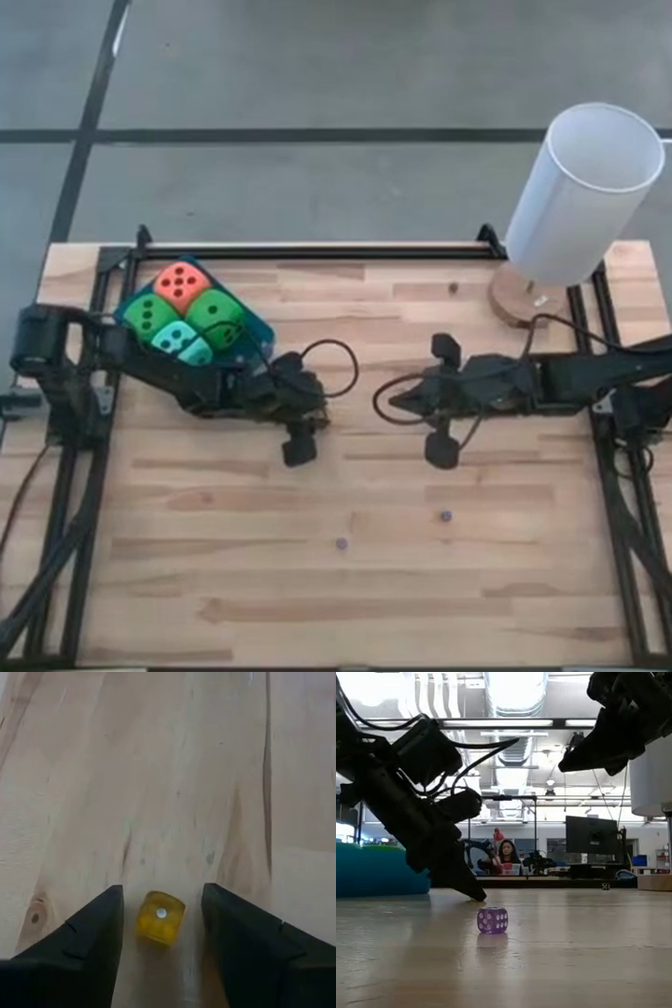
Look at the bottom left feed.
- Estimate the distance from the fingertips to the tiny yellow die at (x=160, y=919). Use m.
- It's 0.014 m.
